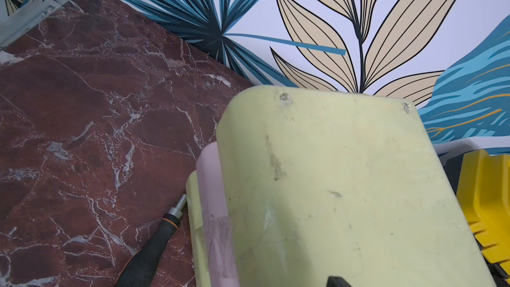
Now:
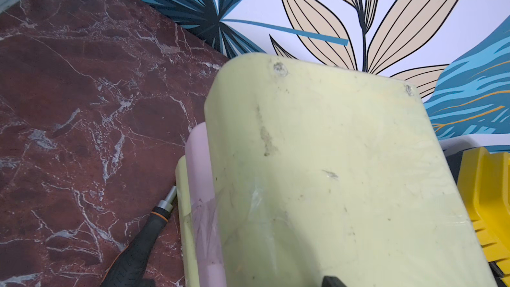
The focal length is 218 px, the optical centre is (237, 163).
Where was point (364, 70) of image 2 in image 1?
[362, 78]
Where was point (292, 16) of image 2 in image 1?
[291, 29]
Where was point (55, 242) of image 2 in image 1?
[71, 247]
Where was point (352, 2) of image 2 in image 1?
[347, 15]
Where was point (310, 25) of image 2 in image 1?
[309, 37]
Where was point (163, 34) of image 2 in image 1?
[170, 49]
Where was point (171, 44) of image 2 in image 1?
[177, 58]
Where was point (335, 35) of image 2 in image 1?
[333, 45]
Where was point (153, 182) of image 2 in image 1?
[162, 189]
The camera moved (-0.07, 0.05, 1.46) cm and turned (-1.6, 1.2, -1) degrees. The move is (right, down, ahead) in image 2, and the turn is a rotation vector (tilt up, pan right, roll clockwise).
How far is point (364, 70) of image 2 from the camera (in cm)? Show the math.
Same point in image 1: (362, 78)
Lens distortion: small, but non-square pixels can throw off triangulation
Depth ≈ 39.2 cm
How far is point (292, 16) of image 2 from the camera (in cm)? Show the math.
Same point in image 1: (291, 29)
Lens distortion: small, but non-square pixels can throw off triangulation
Depth ≈ 35.2 cm
